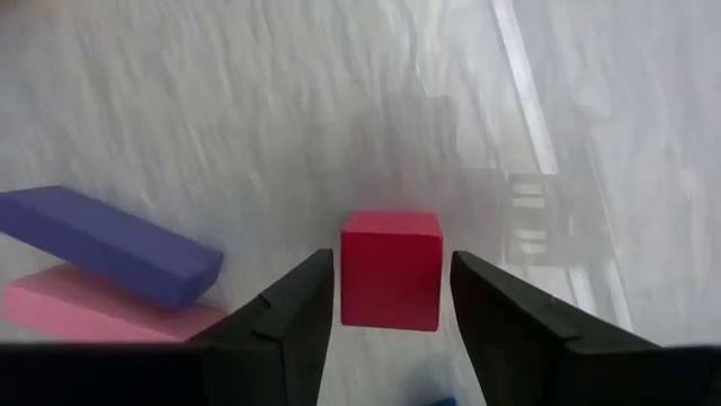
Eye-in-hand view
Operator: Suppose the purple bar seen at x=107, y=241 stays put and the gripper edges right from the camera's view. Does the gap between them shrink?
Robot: no
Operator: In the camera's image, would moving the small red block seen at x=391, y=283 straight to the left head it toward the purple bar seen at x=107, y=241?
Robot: yes
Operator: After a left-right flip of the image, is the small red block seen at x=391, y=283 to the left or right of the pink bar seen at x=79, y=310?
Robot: left
